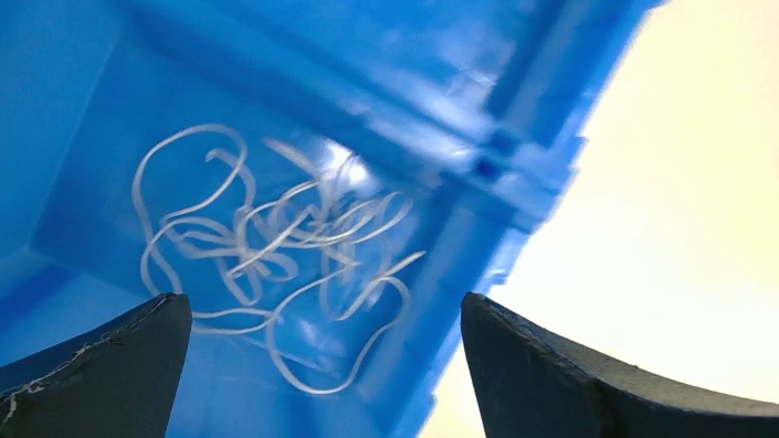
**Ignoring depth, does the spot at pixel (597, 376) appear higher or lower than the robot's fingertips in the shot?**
lower

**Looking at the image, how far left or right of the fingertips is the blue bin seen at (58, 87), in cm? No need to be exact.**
left by 11

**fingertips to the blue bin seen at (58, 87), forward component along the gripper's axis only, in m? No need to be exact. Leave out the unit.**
0.10

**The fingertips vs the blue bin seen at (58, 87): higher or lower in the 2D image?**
lower

